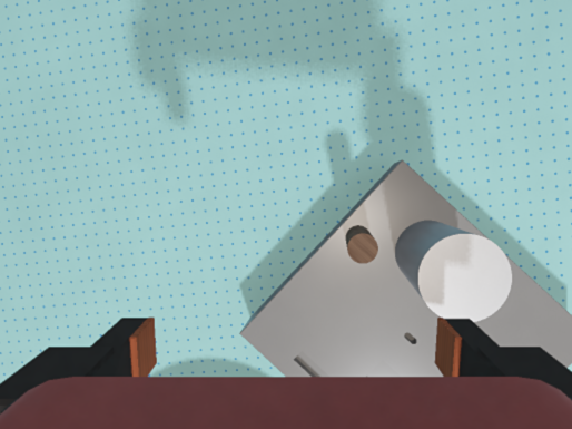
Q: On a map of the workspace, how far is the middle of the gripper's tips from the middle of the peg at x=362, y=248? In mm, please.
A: 39
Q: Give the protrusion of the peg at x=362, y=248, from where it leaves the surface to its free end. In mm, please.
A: 40
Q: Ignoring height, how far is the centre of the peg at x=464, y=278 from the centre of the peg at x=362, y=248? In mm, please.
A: 42
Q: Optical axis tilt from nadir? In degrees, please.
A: 9
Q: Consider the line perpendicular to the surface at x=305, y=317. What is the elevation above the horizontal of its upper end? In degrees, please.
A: 90
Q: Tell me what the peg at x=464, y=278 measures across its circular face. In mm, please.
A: 38
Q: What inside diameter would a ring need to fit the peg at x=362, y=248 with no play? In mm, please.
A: 15
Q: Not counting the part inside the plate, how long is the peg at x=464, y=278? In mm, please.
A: 65
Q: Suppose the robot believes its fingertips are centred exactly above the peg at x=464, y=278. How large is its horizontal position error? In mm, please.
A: 71
